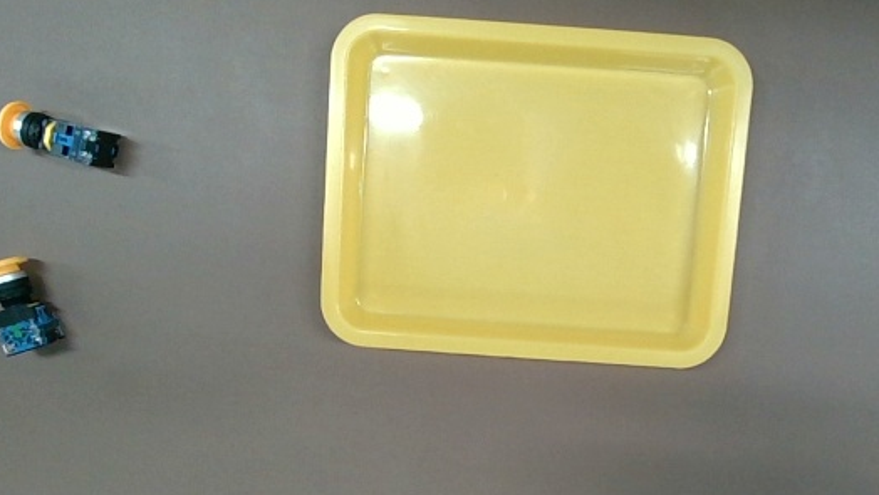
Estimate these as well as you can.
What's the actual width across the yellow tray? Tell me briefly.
About 33.8 centimeters across.

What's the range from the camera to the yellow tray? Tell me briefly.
54.9 centimeters or so.

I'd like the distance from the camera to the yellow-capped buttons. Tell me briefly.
Maybe 53.6 centimeters.

